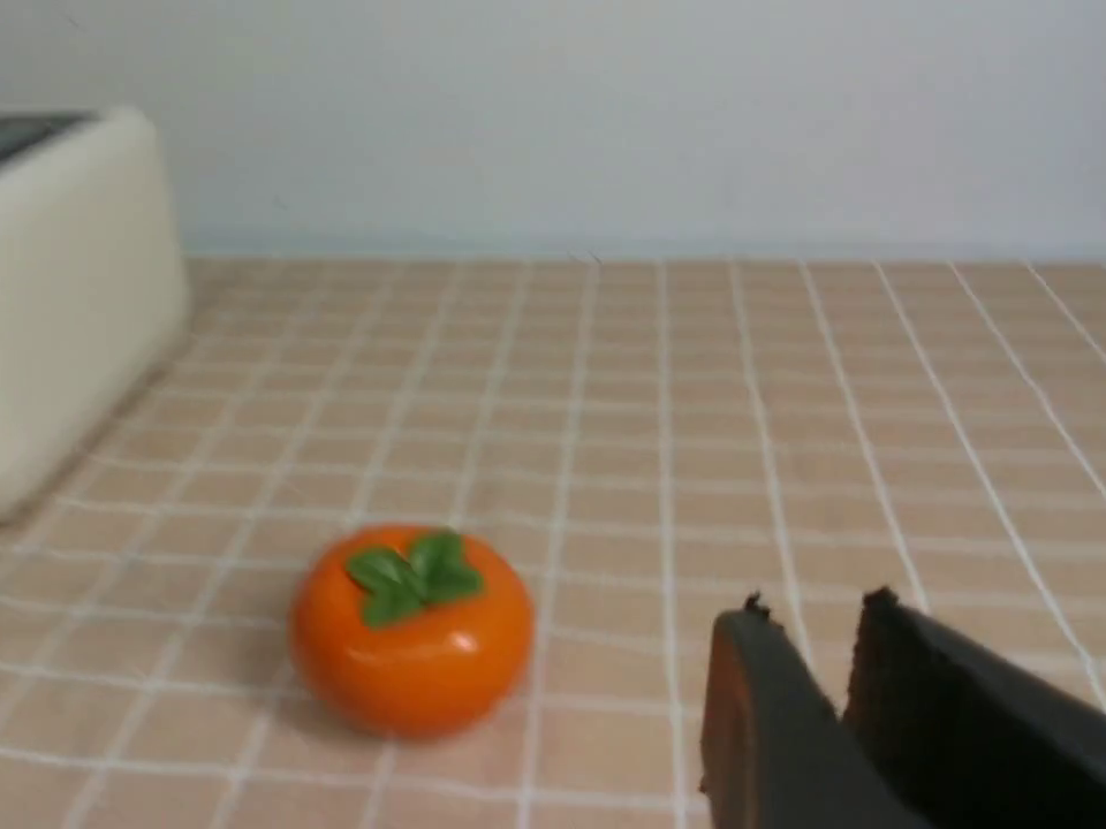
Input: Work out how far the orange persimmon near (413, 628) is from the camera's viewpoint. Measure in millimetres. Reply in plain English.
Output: The distance from the camera to the orange persimmon near (413, 628) is 336 millimetres.
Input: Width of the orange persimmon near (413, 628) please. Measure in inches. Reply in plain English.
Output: A grasp on the orange persimmon near (413, 628) requires a jaw opening of about 3.3 inches.
